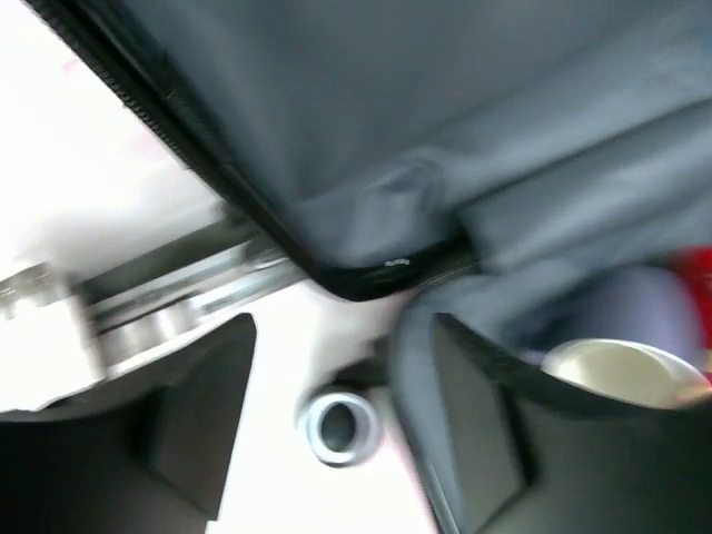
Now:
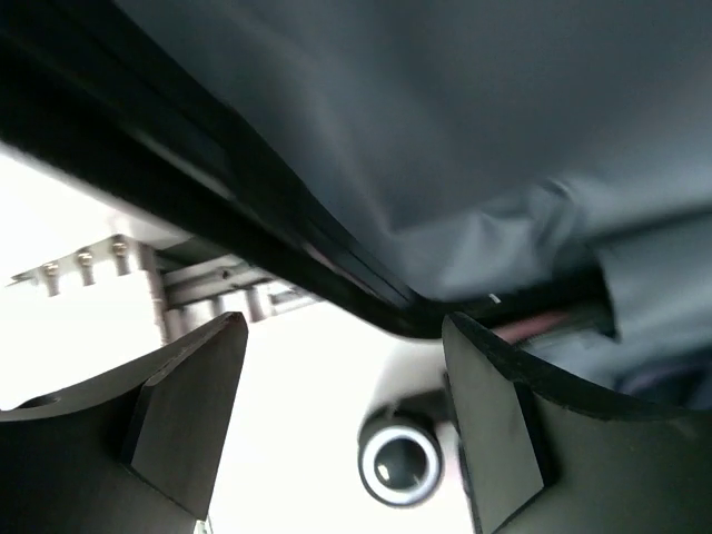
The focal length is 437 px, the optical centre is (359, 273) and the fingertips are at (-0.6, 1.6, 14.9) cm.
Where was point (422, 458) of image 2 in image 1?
[360, 421]
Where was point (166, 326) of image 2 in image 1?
[98, 349]
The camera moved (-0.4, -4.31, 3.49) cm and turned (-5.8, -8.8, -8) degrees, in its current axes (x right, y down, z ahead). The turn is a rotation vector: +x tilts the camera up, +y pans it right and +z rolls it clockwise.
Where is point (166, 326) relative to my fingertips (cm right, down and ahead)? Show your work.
In image 1: (98, 349)
Lens distortion: small
Without the rotation = (98, 349) rotated by (5.8, 8.8, 8) degrees = (179, 271)
Parallax in y = 271 - 326 = -55 px
Pixels from centre = 271 - 273 = -2 px
Depth = (focal length · move down - pixels from centre · move ahead) / parallax = (437 · (-4.31) - (-2) · 3.49) / (-55) = (-1883.47 - (-6.98)) / (-55) = -1876.49 / (-55) = 34.1 cm
Right of the camera = (x - centre x) · depth / focal length = (166 - 359) · 34.1 / 437 = -15.1 cm
Down from the camera = (y - centre y) · depth / focal length = (326 - 273) · 34.1 / 437 = 4.1 cm
Offset = (right, down, depth) - fingertips = (-15.1, 4.1, 34.1) - (-0.6, 1.6, 14.9) = (-14.5, 2.5, 19.2) cm
Between the fingers? no
